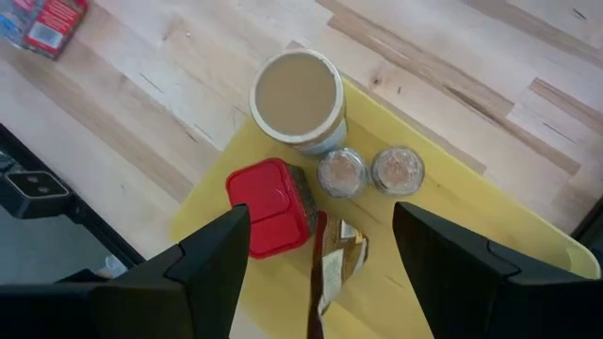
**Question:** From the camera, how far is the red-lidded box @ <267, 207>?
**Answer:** Approx. 21.4 cm.

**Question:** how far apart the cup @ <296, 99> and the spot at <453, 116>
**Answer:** Approx. 16.4 cm.

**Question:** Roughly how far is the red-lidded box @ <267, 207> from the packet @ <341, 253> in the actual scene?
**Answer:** Approx. 6.9 cm.

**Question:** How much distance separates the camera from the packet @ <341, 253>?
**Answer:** Approx. 23.4 cm.

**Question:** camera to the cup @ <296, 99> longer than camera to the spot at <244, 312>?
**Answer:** No.

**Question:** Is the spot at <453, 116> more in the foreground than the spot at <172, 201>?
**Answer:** Yes.

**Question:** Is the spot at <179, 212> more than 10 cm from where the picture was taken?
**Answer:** Yes.

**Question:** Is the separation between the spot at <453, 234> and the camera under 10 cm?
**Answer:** Yes.

